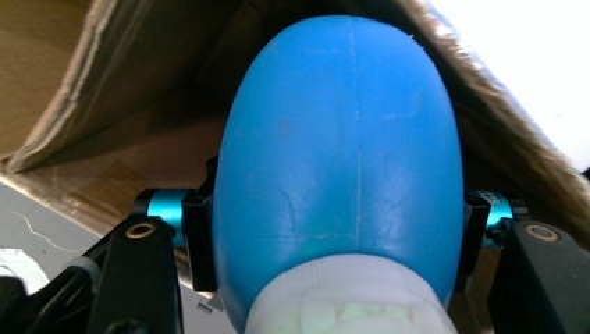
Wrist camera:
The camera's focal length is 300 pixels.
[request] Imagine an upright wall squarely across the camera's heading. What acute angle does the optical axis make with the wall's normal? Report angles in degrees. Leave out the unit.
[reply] 66
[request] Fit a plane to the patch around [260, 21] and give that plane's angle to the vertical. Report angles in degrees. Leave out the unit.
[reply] 87
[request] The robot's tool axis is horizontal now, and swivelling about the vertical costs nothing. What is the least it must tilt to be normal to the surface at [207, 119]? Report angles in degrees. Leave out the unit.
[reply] 1
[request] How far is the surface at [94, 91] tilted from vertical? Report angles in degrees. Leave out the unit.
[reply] 4
